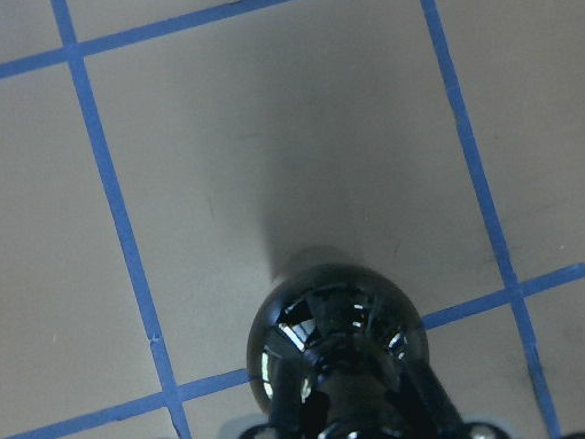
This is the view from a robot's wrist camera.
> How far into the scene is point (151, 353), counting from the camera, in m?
0.361 m, roughly.
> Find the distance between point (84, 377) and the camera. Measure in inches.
14.2 in.
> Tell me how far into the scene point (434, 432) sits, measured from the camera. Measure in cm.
It's about 12.1 cm away.
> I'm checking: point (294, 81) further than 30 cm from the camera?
yes
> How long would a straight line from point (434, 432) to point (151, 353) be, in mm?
approx 274 mm
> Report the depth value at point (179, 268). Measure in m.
It's about 0.360 m away.
